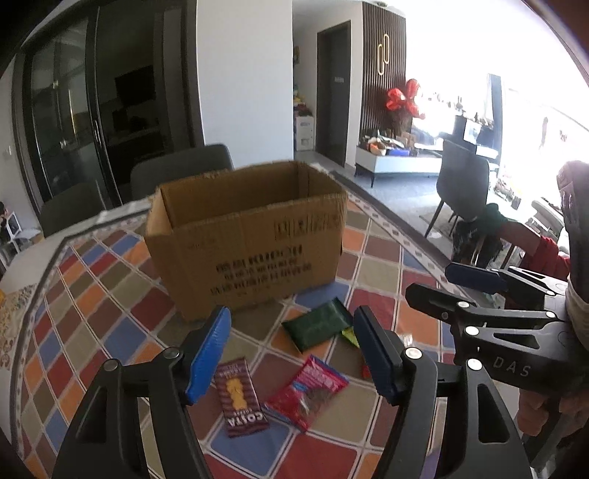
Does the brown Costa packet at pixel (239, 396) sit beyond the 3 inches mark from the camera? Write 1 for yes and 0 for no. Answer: 1
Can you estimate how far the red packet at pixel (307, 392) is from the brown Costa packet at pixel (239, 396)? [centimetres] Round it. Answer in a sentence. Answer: The segment joining the brown Costa packet at pixel (239, 396) and the red packet at pixel (307, 392) has a length of 7 centimetres.
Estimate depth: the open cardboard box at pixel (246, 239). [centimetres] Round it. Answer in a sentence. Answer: Seen from the camera, the open cardboard box at pixel (246, 239) lies at a depth of 23 centimetres.
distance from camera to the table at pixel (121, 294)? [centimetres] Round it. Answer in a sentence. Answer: The table at pixel (121, 294) appears at a camera distance of 31 centimetres.
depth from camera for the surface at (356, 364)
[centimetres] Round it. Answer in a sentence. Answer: Measured from the camera, the surface at (356, 364) is 24 centimetres away.
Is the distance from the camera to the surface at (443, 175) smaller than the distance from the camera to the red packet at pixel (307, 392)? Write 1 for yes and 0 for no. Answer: 0
